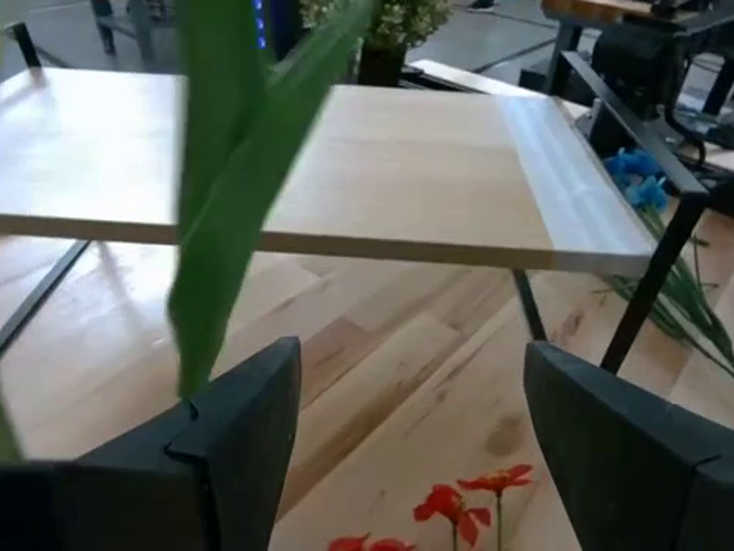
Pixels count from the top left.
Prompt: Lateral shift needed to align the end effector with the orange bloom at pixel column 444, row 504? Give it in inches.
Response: 1.1 inches to the right.

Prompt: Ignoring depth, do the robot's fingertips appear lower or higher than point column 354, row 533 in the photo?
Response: Higher.

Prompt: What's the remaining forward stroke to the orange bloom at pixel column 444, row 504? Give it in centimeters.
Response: 11.7 centimeters.

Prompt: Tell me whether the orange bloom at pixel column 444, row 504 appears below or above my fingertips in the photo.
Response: Below.

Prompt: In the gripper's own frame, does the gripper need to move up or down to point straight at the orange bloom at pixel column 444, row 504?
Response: Down.

